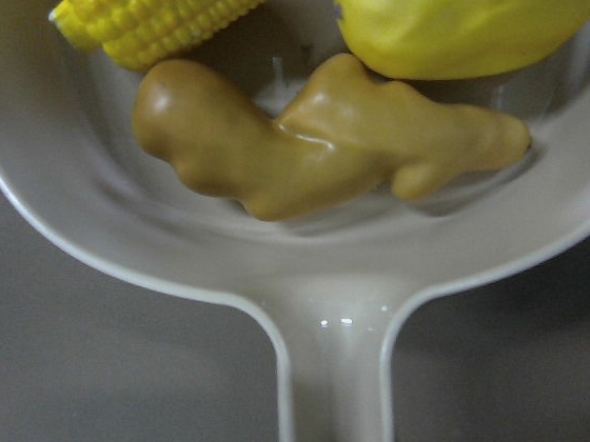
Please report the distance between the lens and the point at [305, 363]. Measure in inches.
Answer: 5.6 inches or so.
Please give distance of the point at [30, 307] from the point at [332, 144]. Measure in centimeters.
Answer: It comes to 14.9 centimeters.
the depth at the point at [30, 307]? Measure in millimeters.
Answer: About 210 millimeters.
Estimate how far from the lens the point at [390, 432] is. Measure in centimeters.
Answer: That's 14.2 centimeters.
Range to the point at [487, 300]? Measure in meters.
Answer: I'd say 0.192 meters.
